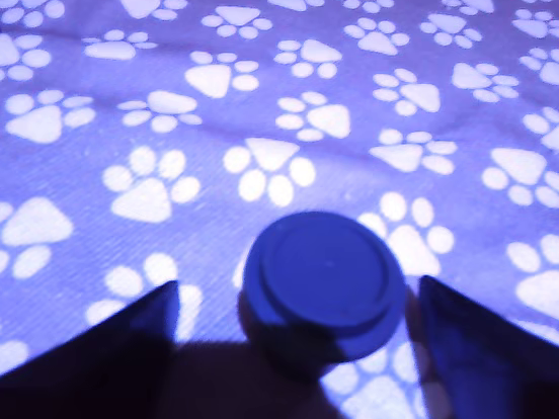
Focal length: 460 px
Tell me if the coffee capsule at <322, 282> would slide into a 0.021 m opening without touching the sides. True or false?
false

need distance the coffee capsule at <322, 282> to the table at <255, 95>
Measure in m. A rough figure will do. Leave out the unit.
0.12

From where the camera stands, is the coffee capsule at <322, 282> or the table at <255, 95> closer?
coffee capsule

